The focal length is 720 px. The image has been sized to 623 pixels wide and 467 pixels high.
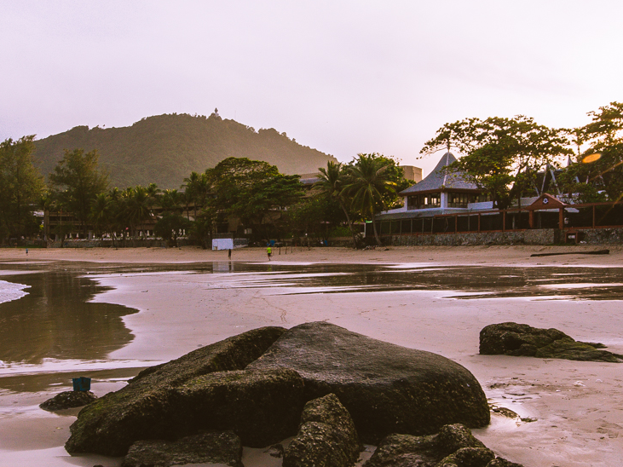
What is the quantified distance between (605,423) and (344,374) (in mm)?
2366

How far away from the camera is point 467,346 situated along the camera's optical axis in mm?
10963

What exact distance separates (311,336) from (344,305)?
35.1ft

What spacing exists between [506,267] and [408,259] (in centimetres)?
1161

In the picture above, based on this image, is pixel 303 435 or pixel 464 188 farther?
pixel 464 188

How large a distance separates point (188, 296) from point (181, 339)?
9.26 meters

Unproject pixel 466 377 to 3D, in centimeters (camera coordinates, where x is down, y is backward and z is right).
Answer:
(129, -637, 135)

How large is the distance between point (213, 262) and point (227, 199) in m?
22.5

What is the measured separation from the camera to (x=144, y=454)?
18.1ft

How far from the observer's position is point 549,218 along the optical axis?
53916 millimetres

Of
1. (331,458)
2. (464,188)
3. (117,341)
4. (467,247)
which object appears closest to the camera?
(331,458)

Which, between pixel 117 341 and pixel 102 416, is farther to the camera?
pixel 117 341

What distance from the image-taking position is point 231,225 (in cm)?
7552

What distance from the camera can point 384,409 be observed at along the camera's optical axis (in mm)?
5983

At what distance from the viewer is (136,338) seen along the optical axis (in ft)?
43.2

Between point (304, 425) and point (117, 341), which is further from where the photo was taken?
point (117, 341)

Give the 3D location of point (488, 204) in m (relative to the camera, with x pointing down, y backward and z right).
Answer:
(-2.23, -64.60, 15.36)

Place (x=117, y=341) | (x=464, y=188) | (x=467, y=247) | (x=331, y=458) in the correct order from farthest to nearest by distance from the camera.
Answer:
(x=464, y=188) > (x=467, y=247) > (x=117, y=341) > (x=331, y=458)

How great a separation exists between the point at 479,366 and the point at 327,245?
57380 millimetres

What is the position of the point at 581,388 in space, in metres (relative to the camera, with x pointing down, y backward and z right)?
(1.70, -7.83, 2.88)

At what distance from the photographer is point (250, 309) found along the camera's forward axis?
1711 centimetres

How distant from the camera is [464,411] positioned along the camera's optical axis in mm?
6192

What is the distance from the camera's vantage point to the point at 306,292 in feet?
72.1
